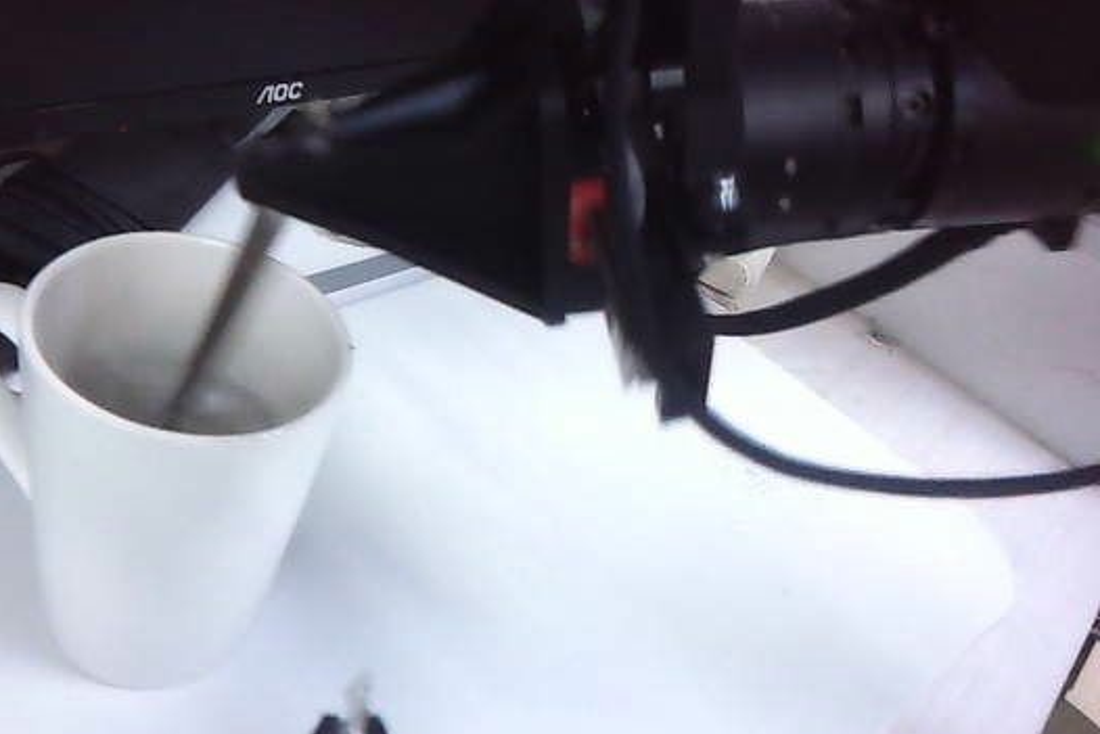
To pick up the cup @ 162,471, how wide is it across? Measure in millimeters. About 95 millimeters across.
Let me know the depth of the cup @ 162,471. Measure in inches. I'd estimate 8.9 inches.
